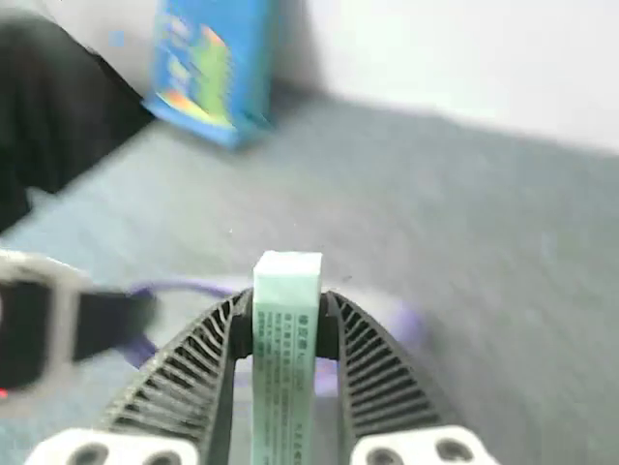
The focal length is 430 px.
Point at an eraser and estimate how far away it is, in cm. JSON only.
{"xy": [287, 274], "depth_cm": 11.7}
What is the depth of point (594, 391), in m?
0.29
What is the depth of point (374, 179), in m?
0.49
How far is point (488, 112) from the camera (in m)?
0.49
